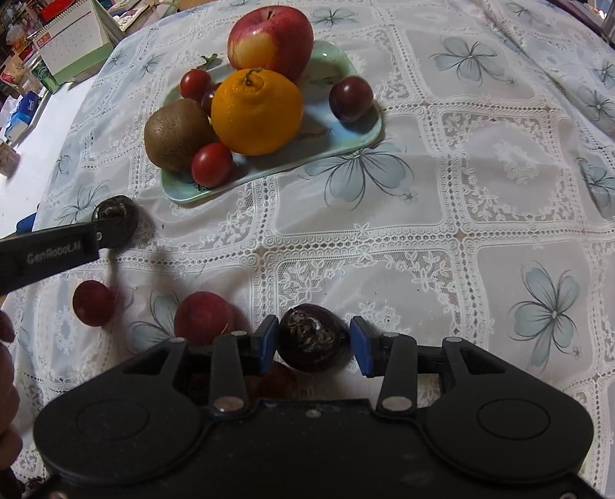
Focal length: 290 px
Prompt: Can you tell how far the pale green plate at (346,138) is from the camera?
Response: 21.3 centimetres.

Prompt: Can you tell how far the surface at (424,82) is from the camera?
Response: 21.1 centimetres.

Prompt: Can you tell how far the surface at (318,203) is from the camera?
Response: 18.7 centimetres.

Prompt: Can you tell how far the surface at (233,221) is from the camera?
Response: 20.1 centimetres.

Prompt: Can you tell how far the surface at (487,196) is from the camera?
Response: 17.9 centimetres.

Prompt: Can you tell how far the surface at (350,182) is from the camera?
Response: 18.6 centimetres.

